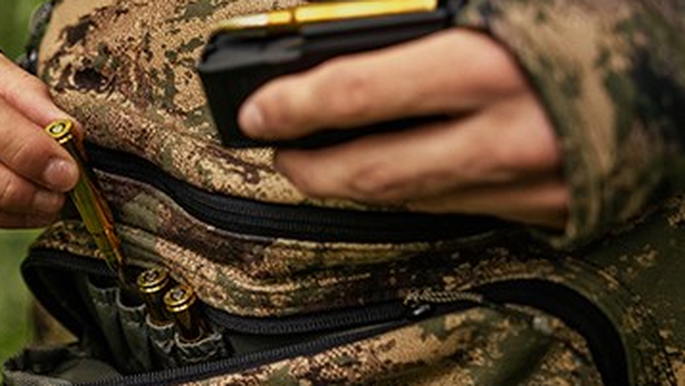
[request] nearer the camera? the black device in hand or the rifle cartridge held in fingers at pixel (91,200)
A) the rifle cartridge held in fingers
B) the black device in hand
[reply] B)
[request] How broad is the rifle cartridge held in fingers at pixel (91,200)?
A) 1.0 centimeters
B) 4.1 centimeters
C) 8.2 centimeters
D) 2.1 centimeters
[reply] A)
